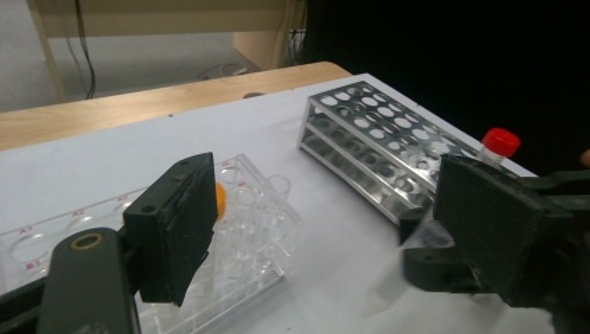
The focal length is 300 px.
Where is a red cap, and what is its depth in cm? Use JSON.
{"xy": [500, 141], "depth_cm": 21.2}
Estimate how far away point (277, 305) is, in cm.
23.0
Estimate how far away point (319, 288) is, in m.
0.247
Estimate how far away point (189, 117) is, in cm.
38.3
